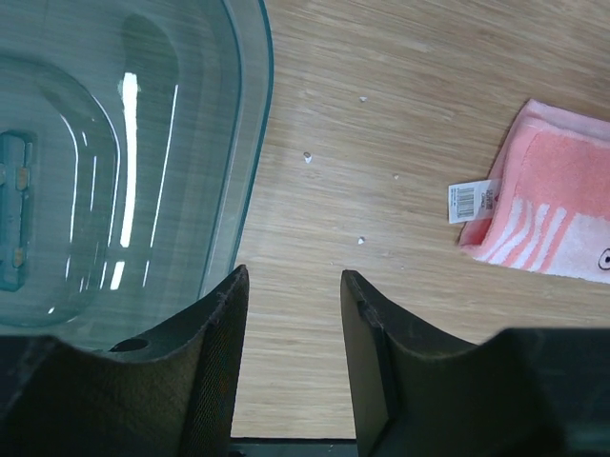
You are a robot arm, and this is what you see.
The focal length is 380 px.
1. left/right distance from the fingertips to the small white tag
13.2 centimetres right
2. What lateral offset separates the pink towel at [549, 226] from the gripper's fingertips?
20.2 centimetres right
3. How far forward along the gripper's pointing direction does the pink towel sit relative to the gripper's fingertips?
~11.2 centimetres
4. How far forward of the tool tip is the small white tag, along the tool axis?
~11.7 centimetres
